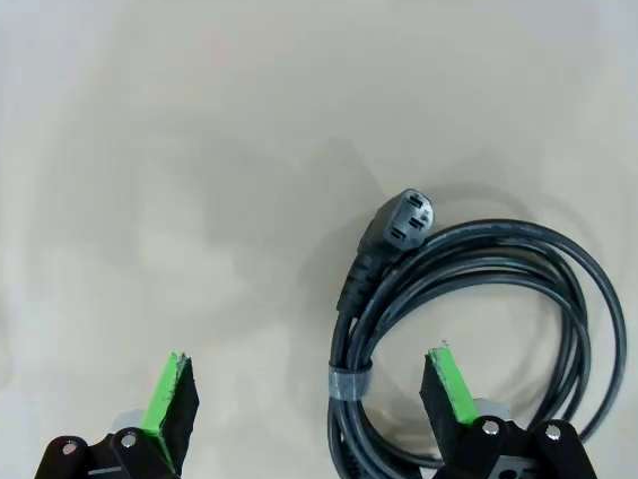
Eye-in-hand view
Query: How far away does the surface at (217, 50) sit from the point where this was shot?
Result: Around 17.5 cm
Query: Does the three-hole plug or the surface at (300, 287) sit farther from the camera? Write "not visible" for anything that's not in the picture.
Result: The surface at (300, 287)
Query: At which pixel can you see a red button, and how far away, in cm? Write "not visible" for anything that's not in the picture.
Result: not visible
